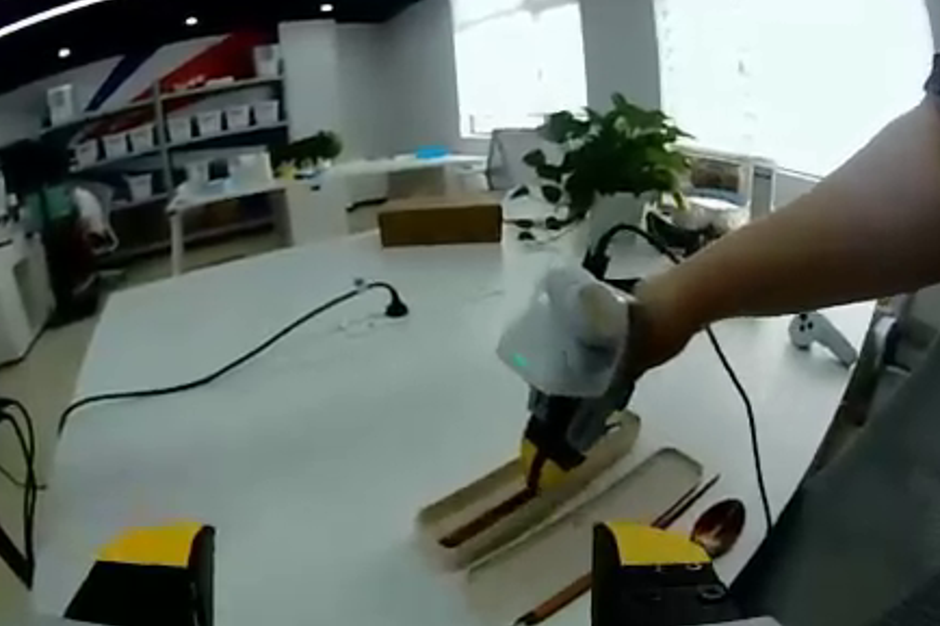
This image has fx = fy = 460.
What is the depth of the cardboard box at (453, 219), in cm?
112.5
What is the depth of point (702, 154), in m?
2.203
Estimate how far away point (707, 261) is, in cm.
25.4
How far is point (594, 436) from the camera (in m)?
0.313
